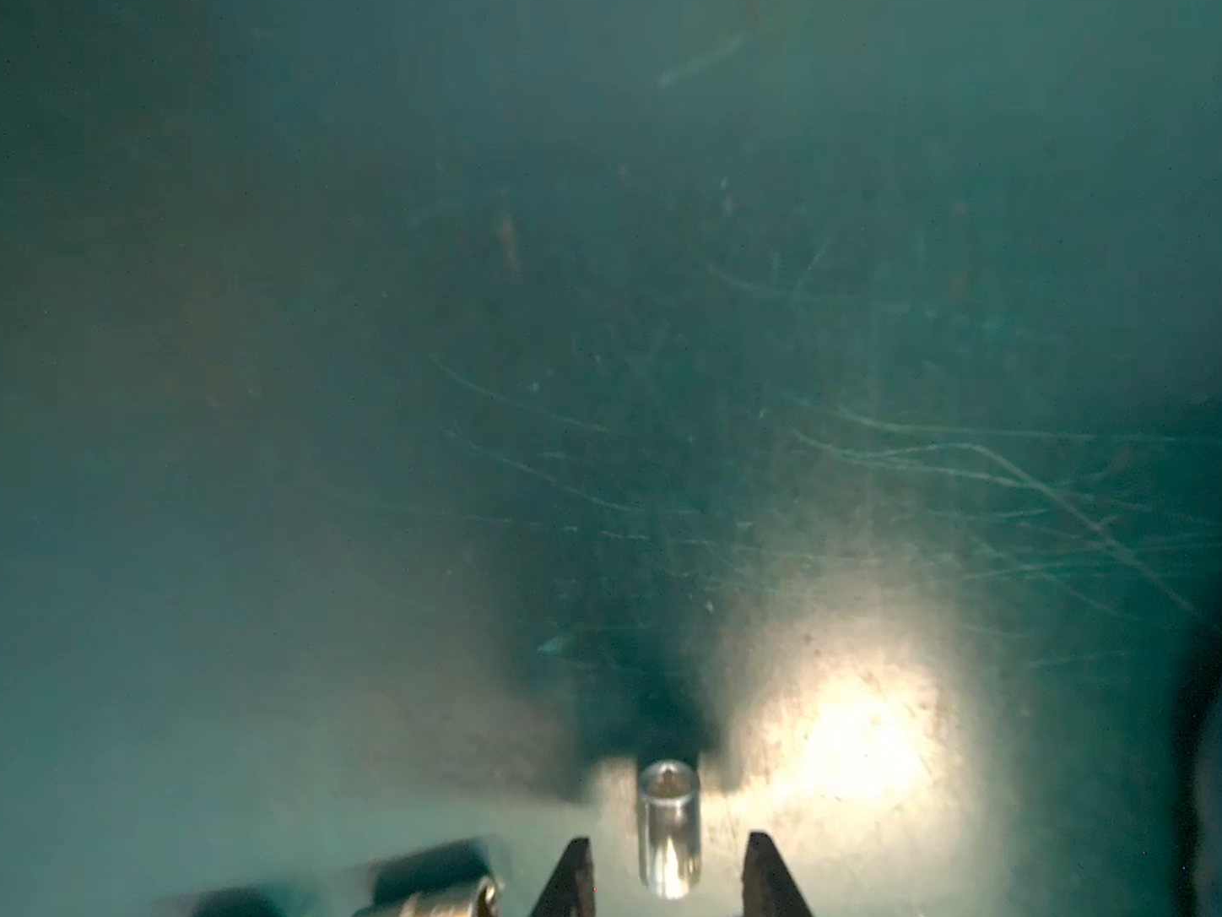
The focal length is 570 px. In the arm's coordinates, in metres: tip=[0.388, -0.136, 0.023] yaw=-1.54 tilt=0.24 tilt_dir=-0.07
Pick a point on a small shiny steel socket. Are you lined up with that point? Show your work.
Small shiny steel socket: at (668, 829)
Spot straight below the gripper: (672, 801)
Offset right in the picture ~ 0.000 m
Offset up in the picture ~ -0.005 m
Picture right, in the arm's axes = (cos(yaw), sin(yaw)) = (cos(-1.54), sin(-1.54)) = (0.031, -1.000)
Picture up, in the arm's axes = (-sin(yaw), cos(yaw)) = (1.000, 0.031)
Move = offset right * picture right + offset up * picture up = 0.000 * (0.031, -1.000) + (-0.005) * (1.000, 0.031) = (-0.005, 0.000) m
Goal = tip + move = (0.388, -0.136) + (-0.005, 0.000) = (0.383, -0.136) m
Distance to move = sqrt((-0.005)**2 + 0.000**2) = 0.005 m
Lined up (within 0.02 m)? 0.005 < 0.02, so yes
